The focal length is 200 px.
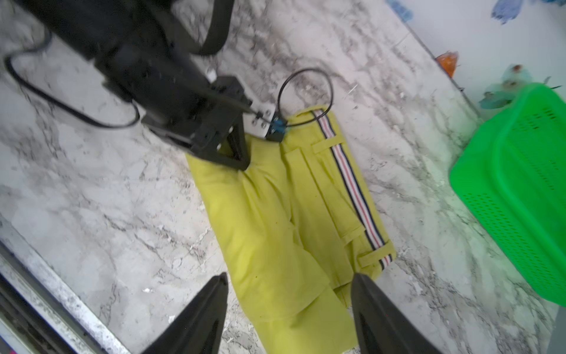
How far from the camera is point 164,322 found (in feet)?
0.771

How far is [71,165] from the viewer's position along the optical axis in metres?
0.241

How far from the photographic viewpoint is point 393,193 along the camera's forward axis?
1.177 feet

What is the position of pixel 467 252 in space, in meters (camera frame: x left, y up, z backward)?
(-0.348, -0.135, -0.374)

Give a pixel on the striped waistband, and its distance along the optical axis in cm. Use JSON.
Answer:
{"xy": [352, 184], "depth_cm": 30.9}

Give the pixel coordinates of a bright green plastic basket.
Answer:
(521, 199)

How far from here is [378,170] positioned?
36.1 centimetres

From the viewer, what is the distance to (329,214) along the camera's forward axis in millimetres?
295

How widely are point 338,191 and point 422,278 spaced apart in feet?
0.686

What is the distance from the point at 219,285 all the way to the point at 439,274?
16.42 inches

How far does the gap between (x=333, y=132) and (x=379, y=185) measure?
0.126 m

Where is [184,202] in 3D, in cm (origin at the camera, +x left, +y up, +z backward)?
(13.2, -3.3, -26.5)

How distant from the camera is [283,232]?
0.233 m

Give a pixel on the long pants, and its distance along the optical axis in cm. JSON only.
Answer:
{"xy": [275, 214], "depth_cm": 24.1}

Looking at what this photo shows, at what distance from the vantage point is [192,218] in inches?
10.38

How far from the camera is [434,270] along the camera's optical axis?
1.140 feet

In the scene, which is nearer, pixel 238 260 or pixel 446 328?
pixel 238 260

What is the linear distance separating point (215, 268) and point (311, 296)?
12.9cm

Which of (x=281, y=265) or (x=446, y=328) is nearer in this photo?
(x=281, y=265)

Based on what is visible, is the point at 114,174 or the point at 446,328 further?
the point at 446,328
